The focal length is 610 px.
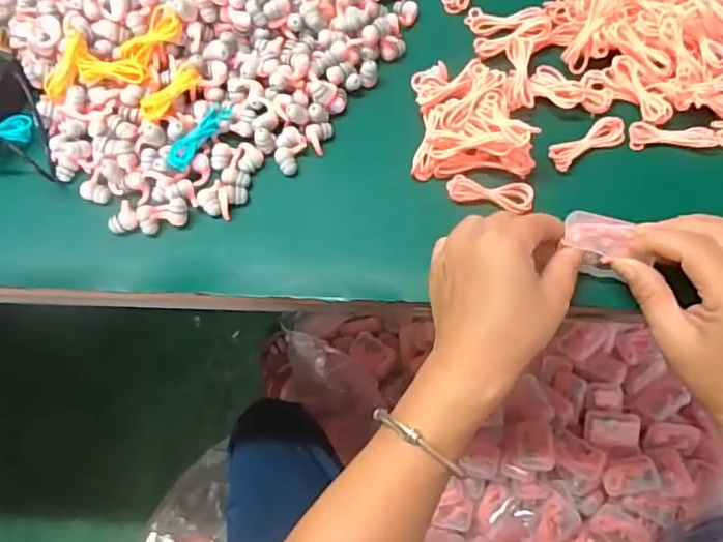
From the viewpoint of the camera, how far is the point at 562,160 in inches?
16.90

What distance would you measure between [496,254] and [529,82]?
0.177 metres

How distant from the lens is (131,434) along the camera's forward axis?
3.599 ft

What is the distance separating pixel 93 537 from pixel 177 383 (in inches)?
11.23

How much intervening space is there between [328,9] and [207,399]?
840 millimetres

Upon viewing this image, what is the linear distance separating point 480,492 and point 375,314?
251 millimetres

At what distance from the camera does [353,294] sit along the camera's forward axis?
40.1cm

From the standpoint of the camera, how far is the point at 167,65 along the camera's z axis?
0.450m

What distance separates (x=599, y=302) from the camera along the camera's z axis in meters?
0.406

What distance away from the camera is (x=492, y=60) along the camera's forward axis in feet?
1.522

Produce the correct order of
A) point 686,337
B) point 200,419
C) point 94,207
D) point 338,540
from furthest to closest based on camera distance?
point 200,419 → point 94,207 → point 686,337 → point 338,540

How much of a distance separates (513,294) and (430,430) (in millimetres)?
85

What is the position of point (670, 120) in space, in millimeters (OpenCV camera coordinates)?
(223, -109, 442)

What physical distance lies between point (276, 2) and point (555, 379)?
1.628 ft

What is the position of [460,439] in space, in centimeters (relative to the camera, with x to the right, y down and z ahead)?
(5.3, 8.9, 32.6)

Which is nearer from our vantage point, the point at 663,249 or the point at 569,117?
the point at 663,249

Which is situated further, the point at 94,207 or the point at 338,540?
the point at 94,207

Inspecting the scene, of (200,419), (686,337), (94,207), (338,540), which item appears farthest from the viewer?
(200,419)

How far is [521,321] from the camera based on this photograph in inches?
12.88

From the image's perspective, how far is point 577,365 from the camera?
0.695m

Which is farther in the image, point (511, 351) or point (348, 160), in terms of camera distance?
point (348, 160)

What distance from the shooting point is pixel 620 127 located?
43.2 centimetres

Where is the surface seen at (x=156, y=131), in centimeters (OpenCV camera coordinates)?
(-14.5, -9.8, 43.4)
